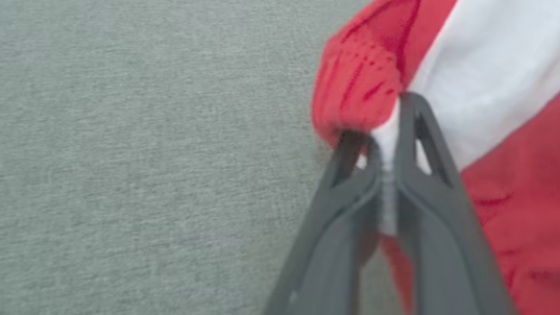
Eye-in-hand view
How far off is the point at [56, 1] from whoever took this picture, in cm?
Maybe 32.5 cm.
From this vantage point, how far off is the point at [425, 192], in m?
The point at [425, 192] sits about 0.078 m away.
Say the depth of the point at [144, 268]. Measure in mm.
Somewhere near 195 mm.
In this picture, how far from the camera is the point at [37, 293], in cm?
That's 19.2 cm.
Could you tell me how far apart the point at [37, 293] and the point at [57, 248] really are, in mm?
It's about 17 mm.
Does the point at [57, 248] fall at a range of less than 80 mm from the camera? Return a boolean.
false
